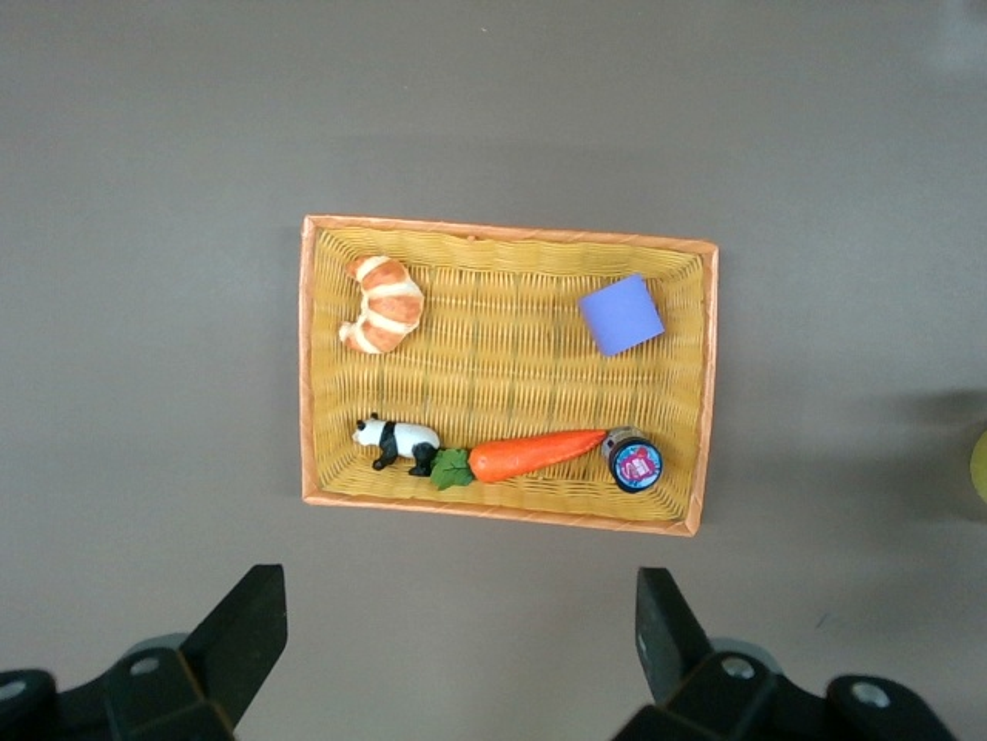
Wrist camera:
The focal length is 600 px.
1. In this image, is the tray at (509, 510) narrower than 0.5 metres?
Yep
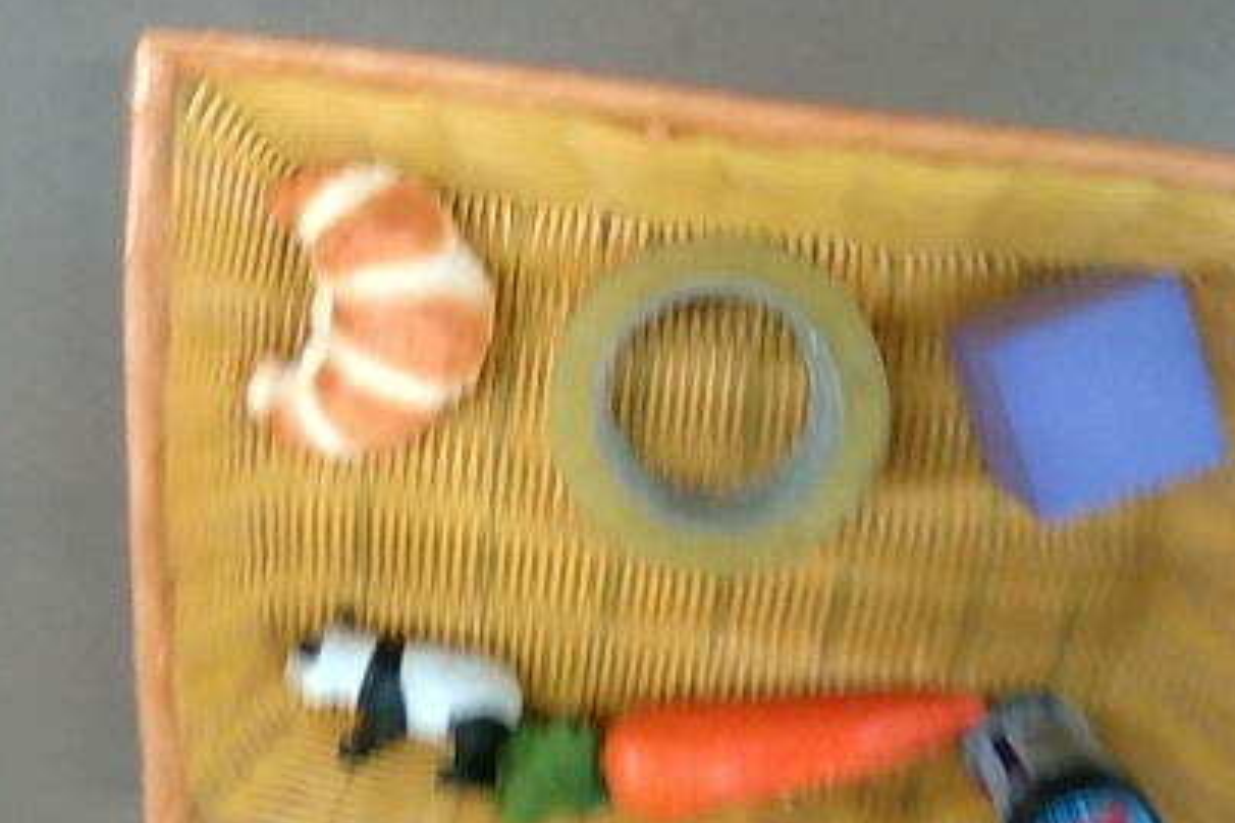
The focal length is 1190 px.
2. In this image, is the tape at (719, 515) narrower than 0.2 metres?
Yep
